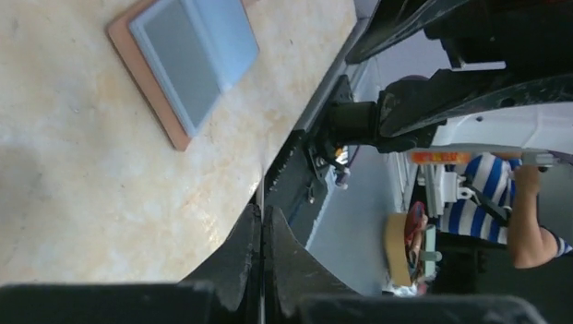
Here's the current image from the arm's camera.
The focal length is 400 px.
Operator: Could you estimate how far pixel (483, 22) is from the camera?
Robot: roughly 26.3 cm
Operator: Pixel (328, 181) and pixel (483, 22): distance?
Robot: roughly 35.3 cm
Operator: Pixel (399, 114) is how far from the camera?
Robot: roughly 29.3 cm
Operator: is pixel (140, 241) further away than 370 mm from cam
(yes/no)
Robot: no
